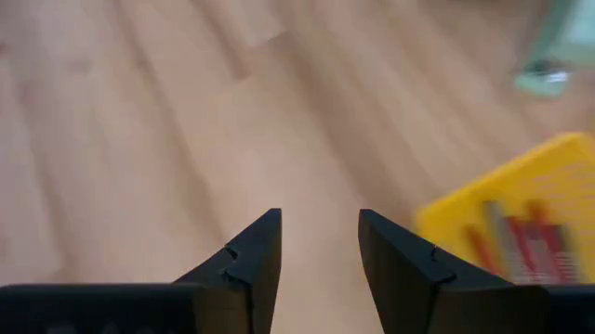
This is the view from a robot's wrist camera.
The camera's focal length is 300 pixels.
Q: What's the approach-axis offset to the bright yellow slotted plastic bin @ column 548, row 175 from the fingertips?
(a) 9.6 centimetres
(b) 5.5 centimetres
A: (a)
Q: Sideways adjustment for the bright yellow slotted plastic bin @ column 548, row 175?
(a) left by 16.2 centimetres
(b) right by 16.2 centimetres
A: (b)
